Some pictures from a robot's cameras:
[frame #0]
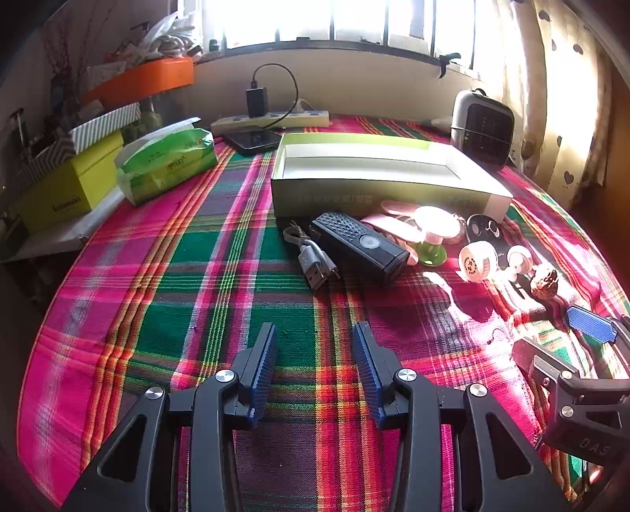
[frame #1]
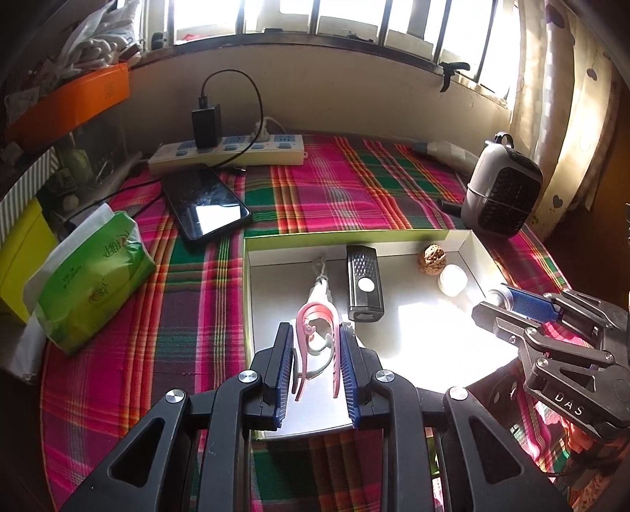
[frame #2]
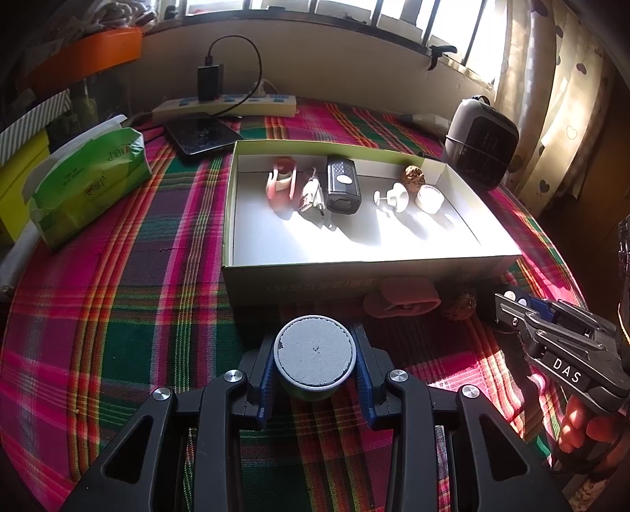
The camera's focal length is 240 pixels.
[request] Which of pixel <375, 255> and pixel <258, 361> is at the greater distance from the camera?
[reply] That's pixel <375, 255>.
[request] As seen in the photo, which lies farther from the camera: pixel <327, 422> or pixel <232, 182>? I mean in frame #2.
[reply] pixel <232, 182>
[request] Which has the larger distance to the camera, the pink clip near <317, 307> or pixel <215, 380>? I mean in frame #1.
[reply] Pixel <215, 380> lies farther out.
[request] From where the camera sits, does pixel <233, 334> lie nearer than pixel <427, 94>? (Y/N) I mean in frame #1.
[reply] Y.
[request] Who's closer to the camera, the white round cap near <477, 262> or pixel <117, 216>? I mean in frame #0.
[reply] The white round cap near <477, 262>, I think.
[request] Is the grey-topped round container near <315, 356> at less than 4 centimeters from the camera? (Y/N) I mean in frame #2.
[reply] N.
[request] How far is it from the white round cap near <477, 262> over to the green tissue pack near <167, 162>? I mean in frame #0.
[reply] Approximately 33.8 centimeters.
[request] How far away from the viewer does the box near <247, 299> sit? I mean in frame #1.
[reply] About 16.5 centimeters from the camera.
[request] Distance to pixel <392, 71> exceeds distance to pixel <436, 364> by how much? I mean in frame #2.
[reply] It's 27.8 centimeters farther away.
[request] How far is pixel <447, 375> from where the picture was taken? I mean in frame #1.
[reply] Looks like 16.2 centimeters.
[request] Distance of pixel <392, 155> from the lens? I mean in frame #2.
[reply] The depth is 22.9 centimeters.
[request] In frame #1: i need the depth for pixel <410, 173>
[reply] It's roughly 38.3 centimeters from the lens.
